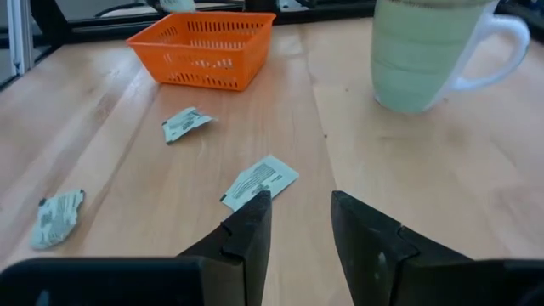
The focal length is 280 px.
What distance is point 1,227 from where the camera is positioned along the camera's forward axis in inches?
8.21

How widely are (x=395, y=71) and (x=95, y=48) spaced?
483 millimetres

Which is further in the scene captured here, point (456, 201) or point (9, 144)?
point (9, 144)

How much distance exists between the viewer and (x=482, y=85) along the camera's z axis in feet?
0.770

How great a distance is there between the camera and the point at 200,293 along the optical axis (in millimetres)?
36

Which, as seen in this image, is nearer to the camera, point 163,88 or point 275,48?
point 163,88

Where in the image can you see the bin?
(204, 47)

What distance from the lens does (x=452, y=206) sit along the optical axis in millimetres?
192

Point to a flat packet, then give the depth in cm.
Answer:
(258, 180), 22.0 cm

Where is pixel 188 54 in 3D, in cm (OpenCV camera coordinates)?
(-9.4, -11.0, 30.3)

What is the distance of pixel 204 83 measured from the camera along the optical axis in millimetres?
329

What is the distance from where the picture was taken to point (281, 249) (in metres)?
0.179

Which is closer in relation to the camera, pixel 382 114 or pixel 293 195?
pixel 293 195

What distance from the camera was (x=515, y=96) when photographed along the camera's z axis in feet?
0.911

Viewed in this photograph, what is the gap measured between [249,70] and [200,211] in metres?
0.182

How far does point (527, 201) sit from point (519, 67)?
213 millimetres

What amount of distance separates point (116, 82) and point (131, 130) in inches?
5.01

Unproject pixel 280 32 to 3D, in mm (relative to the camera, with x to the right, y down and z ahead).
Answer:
(13, -200, 452)

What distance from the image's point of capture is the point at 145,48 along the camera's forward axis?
31.0 cm
